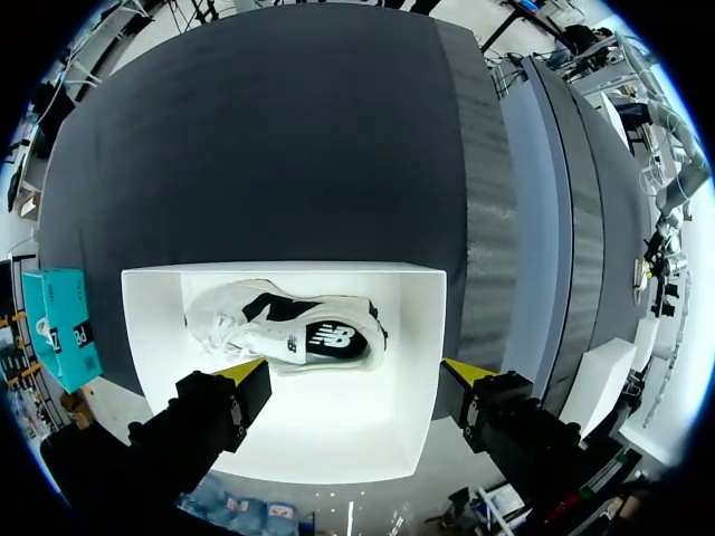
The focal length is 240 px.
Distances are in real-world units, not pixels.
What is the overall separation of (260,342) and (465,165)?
0.420 m

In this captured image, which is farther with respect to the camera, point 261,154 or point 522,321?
point 522,321

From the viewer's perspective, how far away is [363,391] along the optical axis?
1.210 ft

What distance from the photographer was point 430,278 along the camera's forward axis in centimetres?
24.6

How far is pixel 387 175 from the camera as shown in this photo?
342 millimetres

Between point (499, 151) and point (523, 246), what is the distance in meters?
0.197

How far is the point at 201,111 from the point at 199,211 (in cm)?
20.8

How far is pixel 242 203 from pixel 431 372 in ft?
1.142

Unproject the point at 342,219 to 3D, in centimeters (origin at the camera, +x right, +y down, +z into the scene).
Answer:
(-2.0, -8.0, 34.1)

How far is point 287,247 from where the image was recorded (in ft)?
1.103

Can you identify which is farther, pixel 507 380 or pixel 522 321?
pixel 522 321

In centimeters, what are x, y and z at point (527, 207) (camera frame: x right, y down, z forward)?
(36.5, -14.1, 38.9)

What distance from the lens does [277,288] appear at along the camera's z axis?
332 mm

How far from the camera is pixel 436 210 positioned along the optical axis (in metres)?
0.355

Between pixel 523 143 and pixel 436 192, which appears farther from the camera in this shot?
pixel 523 143

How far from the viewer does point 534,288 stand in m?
0.426

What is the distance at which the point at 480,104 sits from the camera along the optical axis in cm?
34.6
